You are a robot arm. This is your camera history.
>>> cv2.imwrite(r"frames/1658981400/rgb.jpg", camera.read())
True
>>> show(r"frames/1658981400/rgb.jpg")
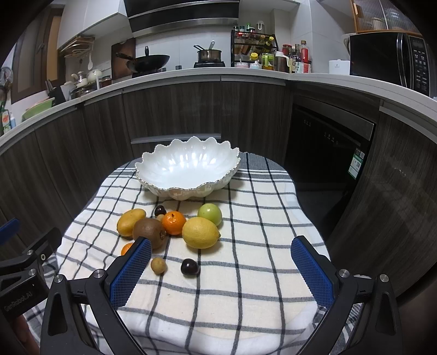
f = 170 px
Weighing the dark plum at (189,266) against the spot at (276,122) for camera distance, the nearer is the dark plum at (189,266).
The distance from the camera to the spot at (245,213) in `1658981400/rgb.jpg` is 358mm.
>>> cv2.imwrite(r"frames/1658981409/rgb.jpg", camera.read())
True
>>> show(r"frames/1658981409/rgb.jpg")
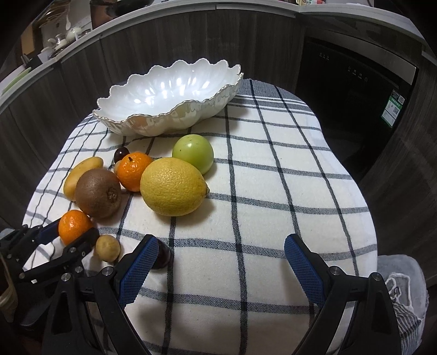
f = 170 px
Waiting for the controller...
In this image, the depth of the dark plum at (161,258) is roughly 124mm.
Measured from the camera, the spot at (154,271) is 131mm away.
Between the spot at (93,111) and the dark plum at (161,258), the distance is 256mm.
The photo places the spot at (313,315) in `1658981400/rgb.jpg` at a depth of 168mm.
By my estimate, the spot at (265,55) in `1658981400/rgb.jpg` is 755mm from the camera.
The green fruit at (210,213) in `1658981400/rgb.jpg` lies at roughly 306mm from the camera.
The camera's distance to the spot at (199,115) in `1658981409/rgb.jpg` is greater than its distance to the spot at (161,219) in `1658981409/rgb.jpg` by 49mm.
